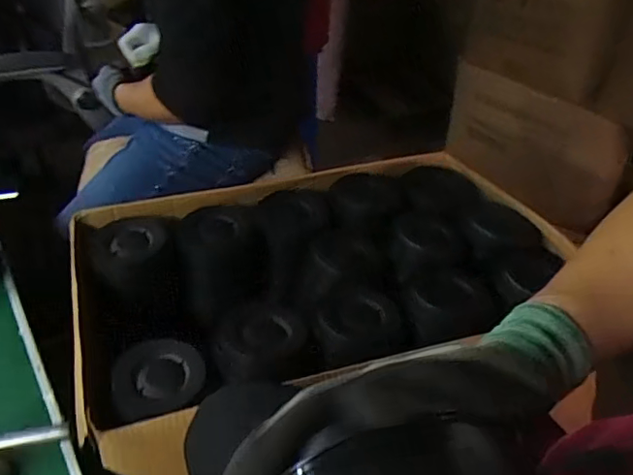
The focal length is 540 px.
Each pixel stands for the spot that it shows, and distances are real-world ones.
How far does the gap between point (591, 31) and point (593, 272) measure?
1.437 metres

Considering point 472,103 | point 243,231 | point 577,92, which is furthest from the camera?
point 472,103

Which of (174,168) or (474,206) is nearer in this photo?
(474,206)

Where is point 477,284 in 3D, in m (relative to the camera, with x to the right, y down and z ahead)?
(0.225, 0.066, 0.773)

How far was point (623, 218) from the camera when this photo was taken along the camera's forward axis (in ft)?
1.189

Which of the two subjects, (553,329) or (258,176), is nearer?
(553,329)

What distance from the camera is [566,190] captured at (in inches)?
66.96

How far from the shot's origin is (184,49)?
3.952 ft

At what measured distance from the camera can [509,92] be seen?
1.739 metres

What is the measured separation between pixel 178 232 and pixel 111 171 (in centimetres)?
29.8

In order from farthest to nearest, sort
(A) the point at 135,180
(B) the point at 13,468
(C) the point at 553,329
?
(A) the point at 135,180, (B) the point at 13,468, (C) the point at 553,329

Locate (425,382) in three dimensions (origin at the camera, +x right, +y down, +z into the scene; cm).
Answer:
(4.6, 6.2, 23.5)

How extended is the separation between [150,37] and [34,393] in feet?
2.567

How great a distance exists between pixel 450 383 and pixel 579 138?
5.396ft

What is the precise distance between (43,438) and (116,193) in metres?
0.622

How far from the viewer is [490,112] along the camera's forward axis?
6.018 feet

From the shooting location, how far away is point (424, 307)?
73.7cm

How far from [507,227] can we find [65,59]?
126.1 centimetres

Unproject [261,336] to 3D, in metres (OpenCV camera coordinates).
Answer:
(-0.071, 0.126, 0.690)

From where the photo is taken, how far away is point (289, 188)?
0.956 m

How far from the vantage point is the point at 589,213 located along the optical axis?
1704 mm

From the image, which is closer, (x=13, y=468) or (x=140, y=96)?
(x=13, y=468)

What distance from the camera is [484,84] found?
5.986ft
